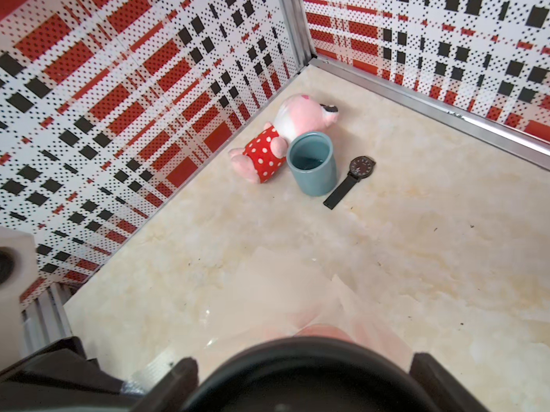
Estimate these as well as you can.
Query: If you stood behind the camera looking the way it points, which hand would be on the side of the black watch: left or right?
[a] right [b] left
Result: a
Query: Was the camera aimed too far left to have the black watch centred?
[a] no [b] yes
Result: b
